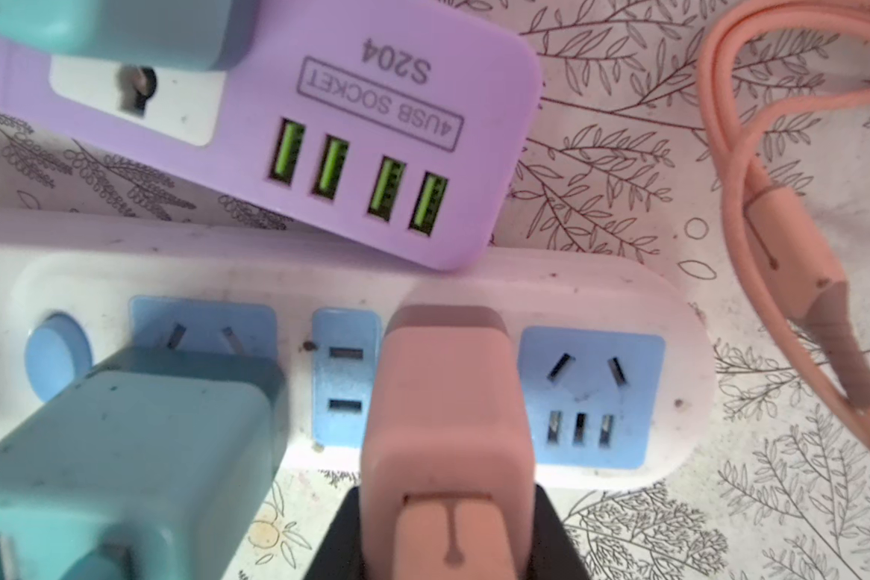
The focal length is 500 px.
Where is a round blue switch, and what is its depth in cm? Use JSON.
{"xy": [55, 355], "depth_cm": 11.5}
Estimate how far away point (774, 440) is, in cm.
15.5
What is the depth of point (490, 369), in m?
0.09
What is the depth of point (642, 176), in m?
0.14
